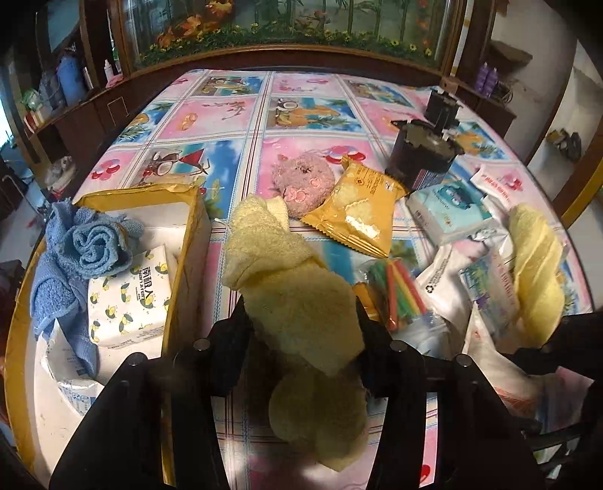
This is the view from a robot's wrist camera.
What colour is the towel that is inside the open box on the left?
The towel in the box is blue.

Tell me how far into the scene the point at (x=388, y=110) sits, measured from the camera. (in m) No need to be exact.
0.32 metres

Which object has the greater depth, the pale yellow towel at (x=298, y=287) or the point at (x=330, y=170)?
the point at (x=330, y=170)

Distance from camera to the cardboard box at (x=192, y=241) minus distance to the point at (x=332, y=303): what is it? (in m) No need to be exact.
0.03 metres

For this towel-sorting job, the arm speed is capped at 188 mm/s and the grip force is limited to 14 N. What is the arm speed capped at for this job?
The arm speed is capped at 188 mm/s.

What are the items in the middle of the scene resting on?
A table with a colourful patterned tablecloth

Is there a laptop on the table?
No, there is no laptop on the table.

